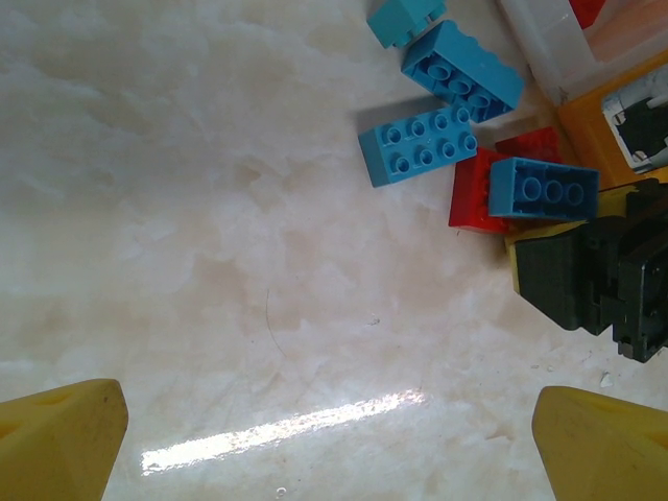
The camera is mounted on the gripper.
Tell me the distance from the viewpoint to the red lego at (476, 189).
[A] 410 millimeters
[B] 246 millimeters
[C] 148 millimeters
B
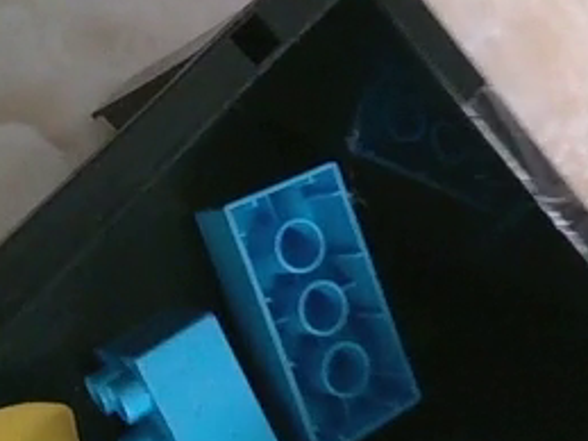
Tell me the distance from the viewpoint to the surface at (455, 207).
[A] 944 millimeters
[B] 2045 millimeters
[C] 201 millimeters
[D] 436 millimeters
C
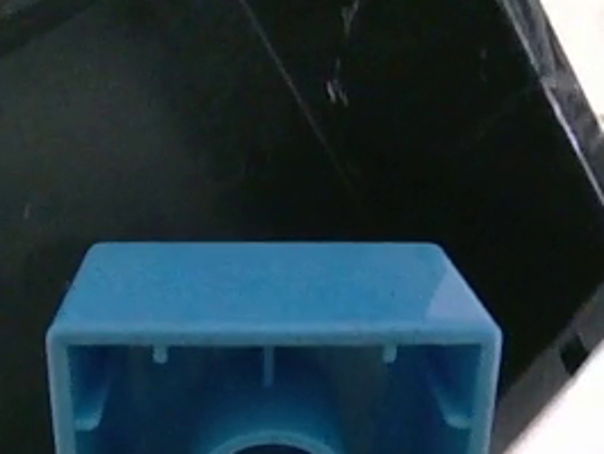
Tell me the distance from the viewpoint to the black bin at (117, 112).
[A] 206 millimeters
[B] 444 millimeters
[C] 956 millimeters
A
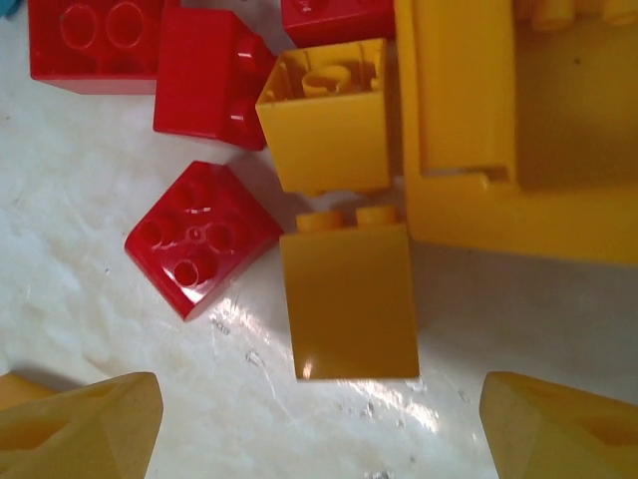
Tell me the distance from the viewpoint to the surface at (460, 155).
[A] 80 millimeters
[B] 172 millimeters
A
